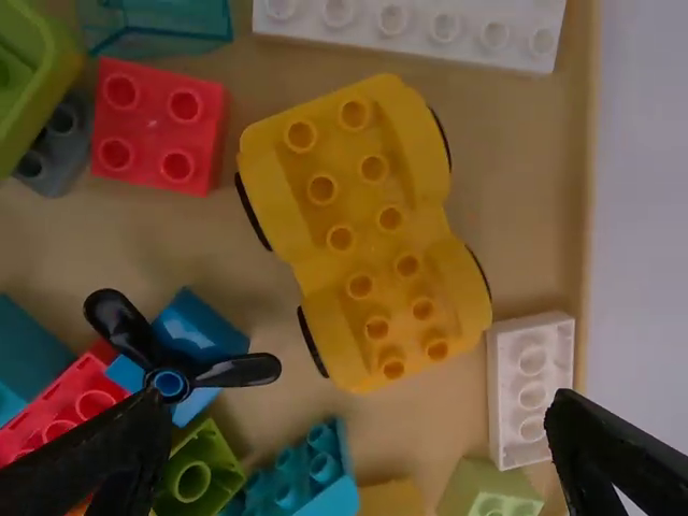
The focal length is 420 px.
Approaching the light green block at [489, 491] to sweep it over to the red brick at [159, 126]: come at it from the left or right, in camera terms? -> right
Reading the image from its right edge, does the light green block at [489, 491] come later than the red brick at [159, 126]? -> no
Would a small pan to the left move the white brick at [532, 390] closer to the edge of the picture? -> yes
Treated as a south-up map, would the red brick at [159, 126] lie to the south of the white brick at [532, 390]? -> yes
